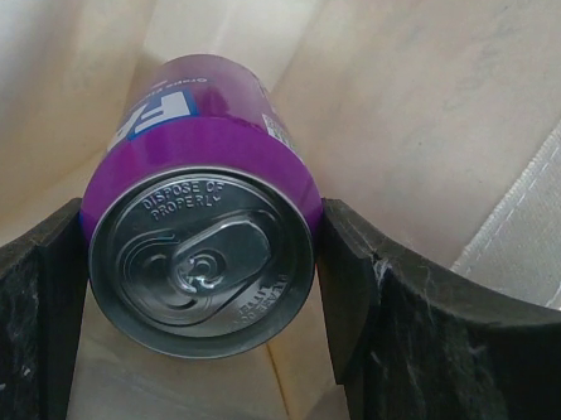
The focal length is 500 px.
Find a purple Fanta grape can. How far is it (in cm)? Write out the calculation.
Position in the image: (203, 204)
Edge pixels: (104, 160), (314, 267)
Apparent size = √((314 − 104)² + (267 − 160)²) = 236 px
Real size ≈ 5.7 cm
Depth = focal length × real size ÷ apparent size = 500 × 5.7 ÷ 236 = 12.1 cm
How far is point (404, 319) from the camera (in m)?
0.076
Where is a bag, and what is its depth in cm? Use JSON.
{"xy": [433, 19], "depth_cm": 21.9}
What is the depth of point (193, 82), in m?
0.154
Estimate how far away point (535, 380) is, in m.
0.050
